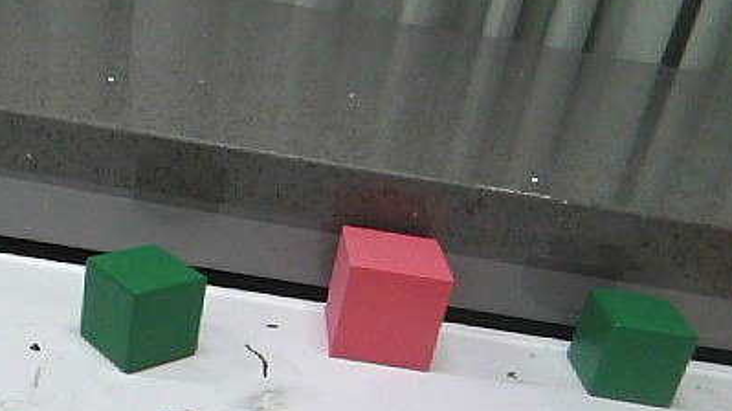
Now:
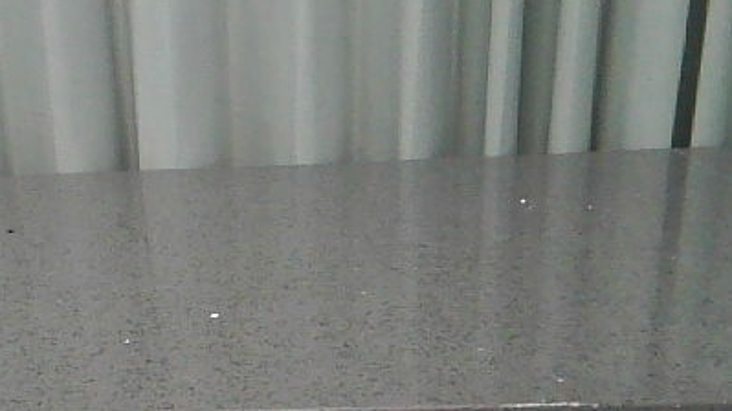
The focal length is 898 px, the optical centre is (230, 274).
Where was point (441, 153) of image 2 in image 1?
[440, 23]
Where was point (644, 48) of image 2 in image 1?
out of view
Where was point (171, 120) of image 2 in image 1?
out of view
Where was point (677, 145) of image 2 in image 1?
[666, 64]
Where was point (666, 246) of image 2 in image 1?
[647, 121]
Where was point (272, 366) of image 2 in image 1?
[255, 122]
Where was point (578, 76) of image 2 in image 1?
out of view
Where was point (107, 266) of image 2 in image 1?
[95, 30]
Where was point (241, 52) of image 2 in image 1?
out of view
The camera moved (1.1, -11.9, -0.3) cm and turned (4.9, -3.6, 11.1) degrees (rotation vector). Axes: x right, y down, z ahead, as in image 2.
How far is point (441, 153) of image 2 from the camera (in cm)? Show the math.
Match in image 1: (440, 23)
Lens distortion: small
Without the rotation = (440, 23) rotated by (-4.9, 3.6, -11.1) degrees = (450, 60)
Disparity in y = 60 - 153 = -93 px
Pixels from centre = 60 - 274 = -214 px
Depth = (focal length * move down - pixels from centre * move ahead) / disparity = (898 * (-11.9) - (-214) * (-0.3)) / (-93) = (-10686.2 - 64.2) / (-93) = -10750.4 / (-93) = 115.6 cm
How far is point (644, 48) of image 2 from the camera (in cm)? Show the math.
Match in image 1: out of view, so can't triangulate
Depth ≈ 110.1 cm
